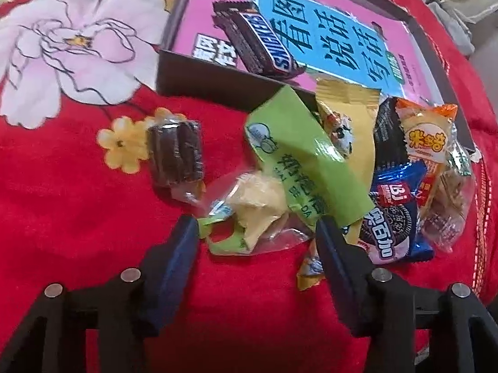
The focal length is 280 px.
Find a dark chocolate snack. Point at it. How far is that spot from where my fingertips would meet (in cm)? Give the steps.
Where the fingertips would meet: at (260, 221), depth ≈ 13.1 cm
Dark chocolate snack: at (175, 154), depth ≈ 12.0 cm
Ahead = object depth − fingertip depth = 12.0 − 13.1 = -1.1 cm
Right of the fingertips ≈ -3.8 cm
Down from the fingertips ≈ -3.3 cm
Total distance = √(ahead² + right² + down²) = √((-1.1)² + (-3.8)² + (-3.3)²) = 5.2 cm
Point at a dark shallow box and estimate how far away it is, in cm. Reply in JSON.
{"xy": [169, 62], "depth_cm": 13.2}
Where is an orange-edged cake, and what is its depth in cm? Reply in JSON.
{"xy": [428, 139], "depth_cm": 15.2}
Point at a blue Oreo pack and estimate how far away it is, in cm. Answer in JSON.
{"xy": [394, 219], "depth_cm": 14.4}
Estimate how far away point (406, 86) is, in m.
0.268
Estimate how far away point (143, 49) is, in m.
0.160
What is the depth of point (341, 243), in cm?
9.4
